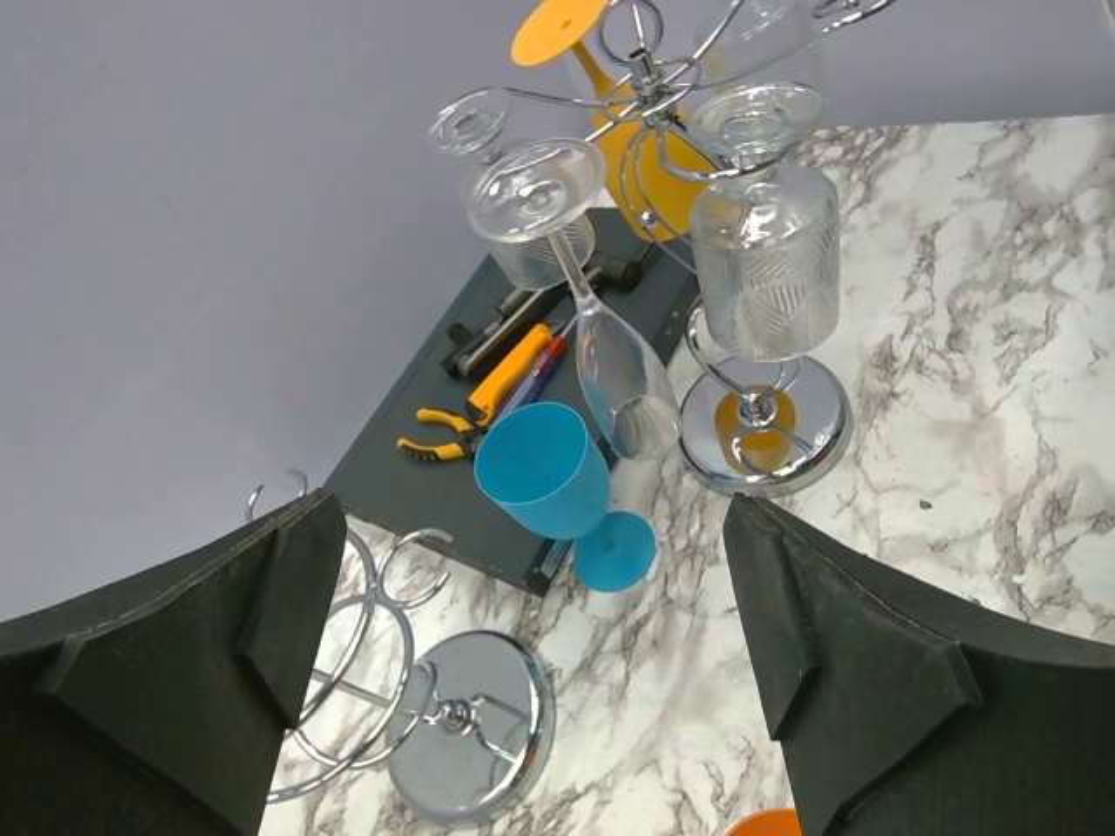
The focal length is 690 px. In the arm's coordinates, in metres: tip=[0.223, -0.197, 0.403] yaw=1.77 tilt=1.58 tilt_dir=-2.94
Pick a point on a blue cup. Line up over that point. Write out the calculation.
Blue cup: at (540, 460)
Going straight down, the gripper lands at: (805, 828)
Gap right in the image ≈ -0.125 m
Gap up in the image ≈ 0.232 m
Image right, in the arm's axes = (cos(yaw), sin(yaw)) = (cos(1.77), sin(1.77)) = (-0.198, 0.980)
Image up, in the arm's axes = (-sin(yaw), cos(yaw)) = (-0.980, -0.198)
Move = gap right * image right + gap up * image up = -0.125 * (-0.198, 0.980) + 0.232 * (-0.980, -0.198) = (-0.203, -0.168) m
New position = tip + move = (0.223, -0.197) + (-0.203, -0.168) = (0.020, -0.365) m
Distance to move = sqrt((-0.203)^2 + (-0.168)^2) = 0.264 m
Lined up to begin with (within 0.02 m)? 0.264 >= 0.02, so no
